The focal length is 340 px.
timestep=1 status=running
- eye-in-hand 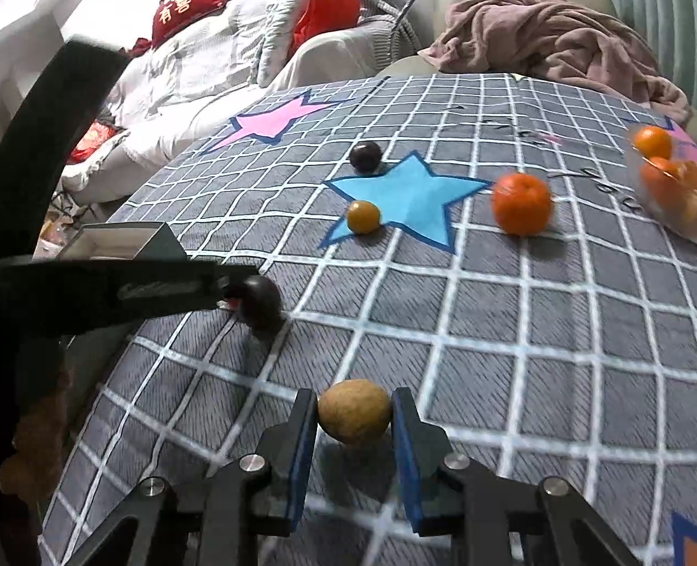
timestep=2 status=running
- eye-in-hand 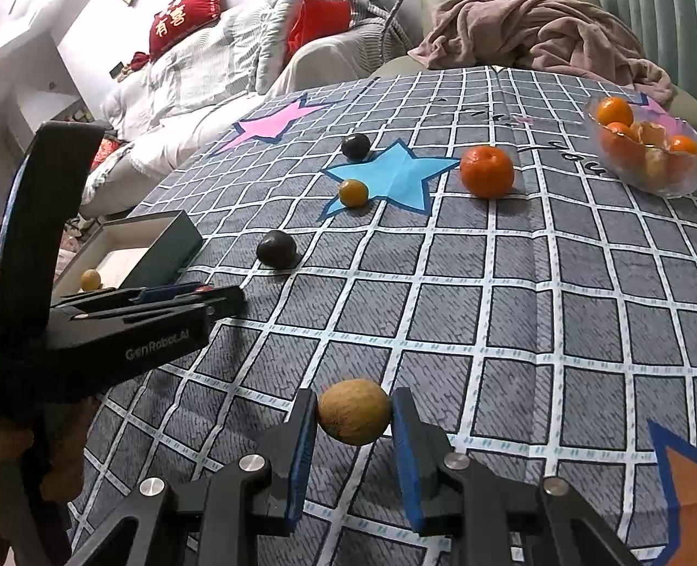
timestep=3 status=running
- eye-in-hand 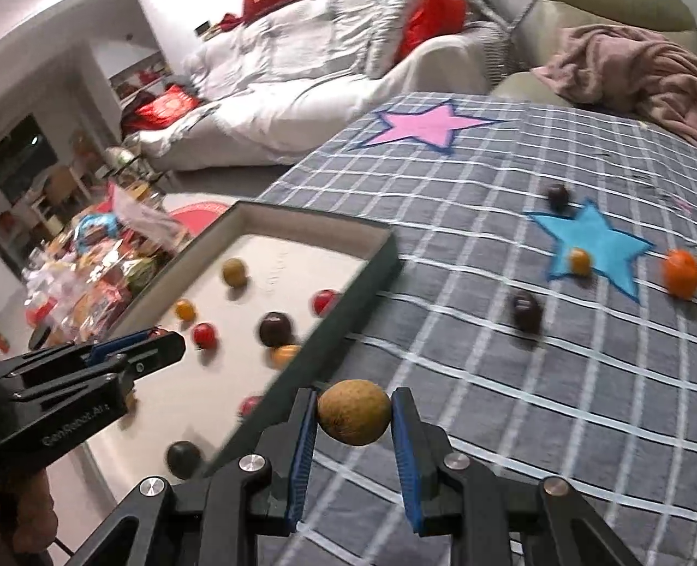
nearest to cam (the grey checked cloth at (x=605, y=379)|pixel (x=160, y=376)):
grey checked cloth at (x=605, y=379)
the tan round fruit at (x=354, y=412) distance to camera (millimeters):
108
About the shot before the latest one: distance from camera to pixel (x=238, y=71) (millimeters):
1483
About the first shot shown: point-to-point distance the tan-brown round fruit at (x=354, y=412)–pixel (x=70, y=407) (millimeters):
204
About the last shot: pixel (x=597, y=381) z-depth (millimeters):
160
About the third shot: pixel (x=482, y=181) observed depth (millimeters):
331
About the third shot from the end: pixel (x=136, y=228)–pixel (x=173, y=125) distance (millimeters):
1332
